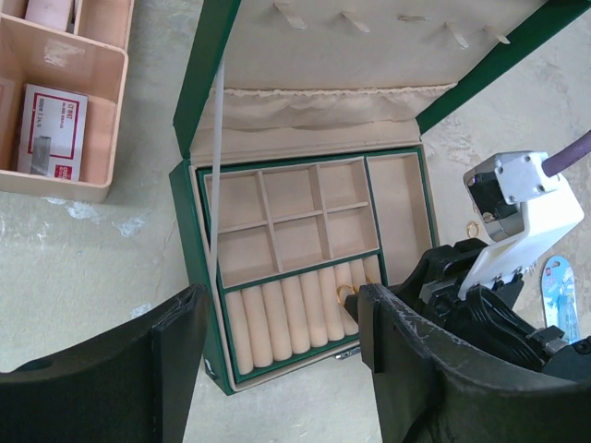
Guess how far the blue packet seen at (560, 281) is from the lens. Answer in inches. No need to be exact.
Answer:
22 inches
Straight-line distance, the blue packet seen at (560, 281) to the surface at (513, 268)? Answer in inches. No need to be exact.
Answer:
17 inches
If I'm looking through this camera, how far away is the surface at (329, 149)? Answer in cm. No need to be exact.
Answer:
33 centimeters
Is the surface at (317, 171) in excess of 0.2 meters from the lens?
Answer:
yes
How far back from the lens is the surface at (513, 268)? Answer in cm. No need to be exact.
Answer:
21 centimeters
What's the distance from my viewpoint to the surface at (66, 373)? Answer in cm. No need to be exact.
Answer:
7 centimeters
